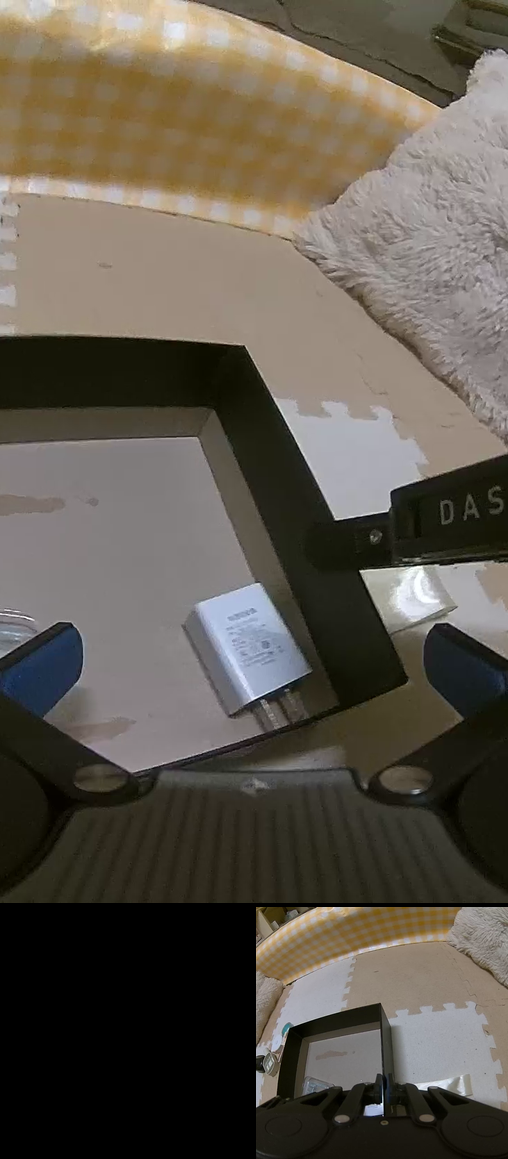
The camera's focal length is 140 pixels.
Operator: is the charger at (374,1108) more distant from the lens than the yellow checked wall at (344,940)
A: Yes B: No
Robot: B
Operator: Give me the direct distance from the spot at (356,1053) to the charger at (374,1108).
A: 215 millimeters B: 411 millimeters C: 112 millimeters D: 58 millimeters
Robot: C
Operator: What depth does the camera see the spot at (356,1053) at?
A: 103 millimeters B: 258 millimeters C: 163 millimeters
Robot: B
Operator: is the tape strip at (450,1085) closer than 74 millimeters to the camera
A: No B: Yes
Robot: A
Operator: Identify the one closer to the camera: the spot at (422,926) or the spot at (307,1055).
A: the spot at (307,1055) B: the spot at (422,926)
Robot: A
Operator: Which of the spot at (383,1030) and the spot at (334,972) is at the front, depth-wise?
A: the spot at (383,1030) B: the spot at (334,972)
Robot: A
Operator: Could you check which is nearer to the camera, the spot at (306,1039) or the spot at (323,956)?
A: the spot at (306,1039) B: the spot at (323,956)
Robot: A
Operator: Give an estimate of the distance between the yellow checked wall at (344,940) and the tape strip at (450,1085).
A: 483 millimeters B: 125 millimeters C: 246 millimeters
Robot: A
